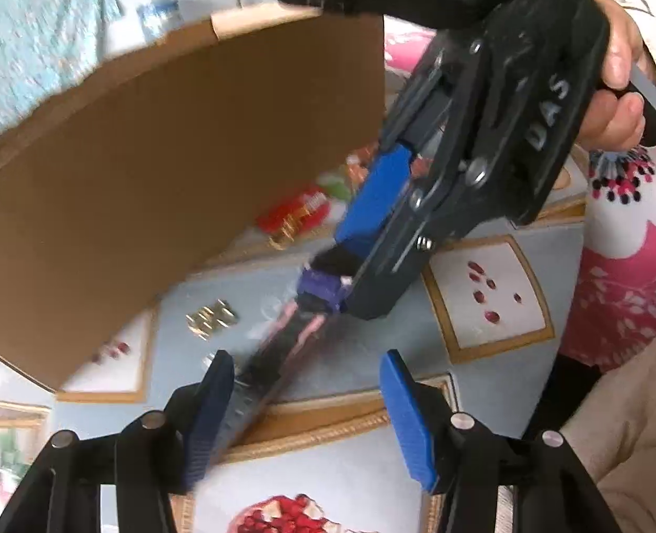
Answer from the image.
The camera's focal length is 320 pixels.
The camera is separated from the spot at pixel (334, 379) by 0.12 metres.
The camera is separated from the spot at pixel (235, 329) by 0.14 metres.
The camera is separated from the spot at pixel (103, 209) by 0.11 metres.
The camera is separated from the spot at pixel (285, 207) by 0.19 metres.
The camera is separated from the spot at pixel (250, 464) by 0.10 metres.
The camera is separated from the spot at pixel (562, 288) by 0.14 metres.
